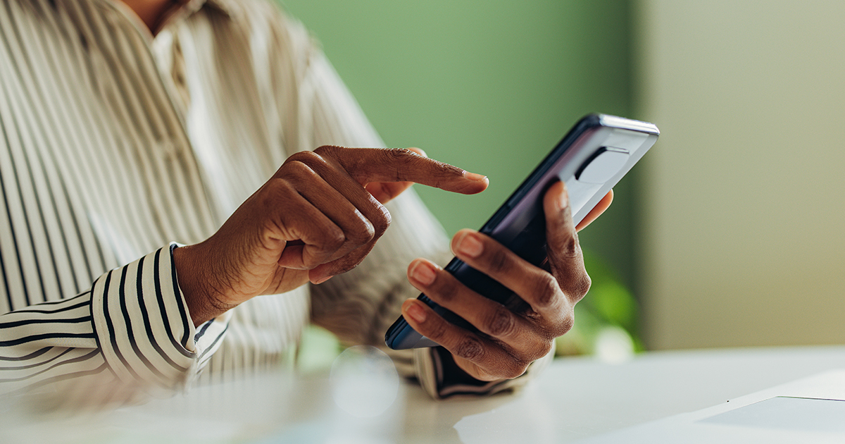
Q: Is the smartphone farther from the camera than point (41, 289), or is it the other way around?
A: point (41, 289)
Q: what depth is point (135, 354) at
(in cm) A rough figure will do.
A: 36 cm
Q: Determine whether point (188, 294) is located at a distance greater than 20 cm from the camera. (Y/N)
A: Y
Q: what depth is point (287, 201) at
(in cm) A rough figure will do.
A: 32 cm
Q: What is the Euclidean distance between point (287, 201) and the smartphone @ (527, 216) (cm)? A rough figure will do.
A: 11 cm
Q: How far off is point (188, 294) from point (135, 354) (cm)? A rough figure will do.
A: 4 cm
